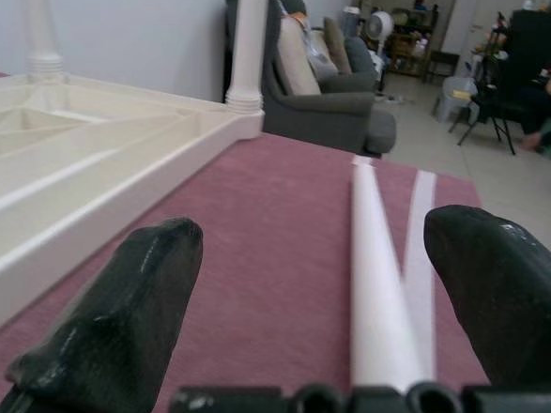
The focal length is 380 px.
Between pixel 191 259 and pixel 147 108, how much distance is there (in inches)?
18.76

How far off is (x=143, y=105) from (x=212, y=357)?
0.409 m

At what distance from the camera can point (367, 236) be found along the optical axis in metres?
0.284

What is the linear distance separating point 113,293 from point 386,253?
0.730 ft

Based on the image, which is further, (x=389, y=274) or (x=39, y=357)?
(x=389, y=274)

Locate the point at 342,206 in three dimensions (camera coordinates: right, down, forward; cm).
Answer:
(6.9, -0.1, 39.1)

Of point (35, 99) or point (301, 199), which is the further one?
point (35, 99)

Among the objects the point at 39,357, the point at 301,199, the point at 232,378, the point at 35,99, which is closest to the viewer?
the point at 39,357

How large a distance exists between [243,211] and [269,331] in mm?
148

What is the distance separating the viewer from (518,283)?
67mm

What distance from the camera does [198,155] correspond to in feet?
1.345

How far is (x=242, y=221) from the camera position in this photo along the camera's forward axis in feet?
1.124

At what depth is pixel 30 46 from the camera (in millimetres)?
558

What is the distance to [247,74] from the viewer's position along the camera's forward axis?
19.22 inches

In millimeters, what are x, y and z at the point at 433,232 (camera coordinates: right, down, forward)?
(42, 7, 99)

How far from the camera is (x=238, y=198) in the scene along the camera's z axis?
38.0 cm

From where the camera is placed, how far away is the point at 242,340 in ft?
0.732

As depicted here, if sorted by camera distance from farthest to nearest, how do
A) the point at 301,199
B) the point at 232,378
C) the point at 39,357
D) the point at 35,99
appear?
1. the point at 35,99
2. the point at 301,199
3. the point at 232,378
4. the point at 39,357

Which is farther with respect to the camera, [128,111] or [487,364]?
[128,111]

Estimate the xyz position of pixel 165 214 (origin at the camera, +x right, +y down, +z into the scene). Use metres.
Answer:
(-0.096, 0.007, 0.333)

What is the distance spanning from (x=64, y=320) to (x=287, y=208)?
316 mm

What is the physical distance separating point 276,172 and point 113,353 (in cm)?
39.7

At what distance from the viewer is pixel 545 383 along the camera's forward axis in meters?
0.062
